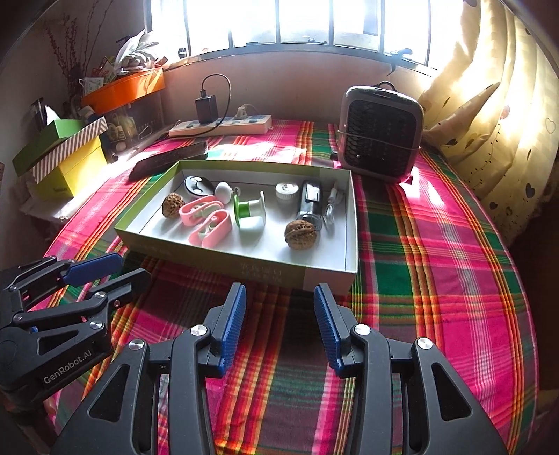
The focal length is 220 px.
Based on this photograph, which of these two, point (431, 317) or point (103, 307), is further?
point (431, 317)

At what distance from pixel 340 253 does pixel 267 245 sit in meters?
0.071

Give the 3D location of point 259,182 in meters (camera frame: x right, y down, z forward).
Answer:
(-0.024, -0.068, 0.276)

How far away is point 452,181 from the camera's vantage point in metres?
0.311

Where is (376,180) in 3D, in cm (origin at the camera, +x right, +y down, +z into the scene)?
(14.5, -8.0, 28.7)

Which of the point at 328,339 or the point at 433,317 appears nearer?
the point at 328,339

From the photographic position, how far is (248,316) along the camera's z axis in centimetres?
16.0

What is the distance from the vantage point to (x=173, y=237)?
220mm

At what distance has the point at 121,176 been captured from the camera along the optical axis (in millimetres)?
346

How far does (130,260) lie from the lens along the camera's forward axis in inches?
7.85

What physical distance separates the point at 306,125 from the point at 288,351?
1.606ft

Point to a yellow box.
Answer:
(70, 164)

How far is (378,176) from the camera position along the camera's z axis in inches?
10.92

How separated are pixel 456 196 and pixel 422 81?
36.9 cm

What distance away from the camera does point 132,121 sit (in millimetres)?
446

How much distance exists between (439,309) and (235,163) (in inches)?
11.24

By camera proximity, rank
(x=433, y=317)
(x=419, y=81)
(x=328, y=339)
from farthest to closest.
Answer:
(x=419, y=81) → (x=433, y=317) → (x=328, y=339)

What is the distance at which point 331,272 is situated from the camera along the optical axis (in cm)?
14.6
